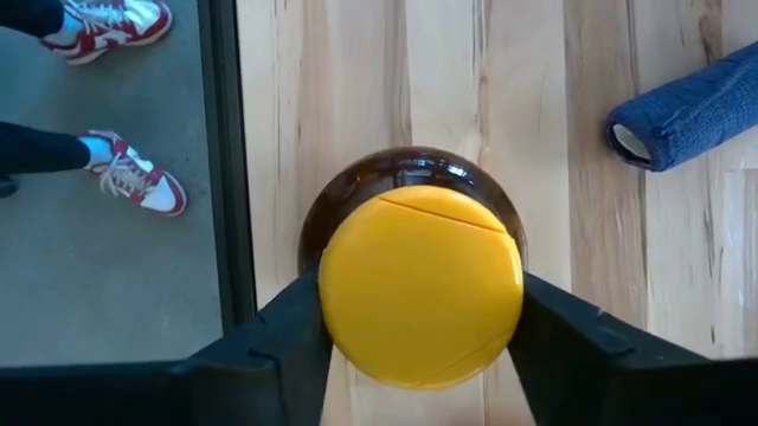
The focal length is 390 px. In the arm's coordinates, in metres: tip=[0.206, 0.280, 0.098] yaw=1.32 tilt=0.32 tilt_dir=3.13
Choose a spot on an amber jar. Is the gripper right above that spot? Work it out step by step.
Amber jar: at (413, 278)
Where the gripper would land: (421, 282)
Gap right in the picture ~ -0.002 m
Gap up in the picture ~ 0.007 m
Picture right, in the arm's axes = (cos(yaw), sin(yaw)) = (cos(1.32), sin(1.32)) = (0.248, 0.969)
Picture up, in the arm's axes = (-sin(yaw), cos(yaw)) = (-0.969, 0.248)
Move = gap right * picture right + gap up * picture up = -0.002 * (0.248, 0.969) + 0.007 * (-0.969, 0.248) = (-0.007, 0.000) m
Goal = tip + move = (0.206, 0.280) + (-0.007, 0.000) = (0.199, 0.280) m
Distance to move = sqrt((-0.007)**2 + 0.000**2) = 0.007 m
Lined up (within 0.02 m)? 0.007 < 0.02, so yes
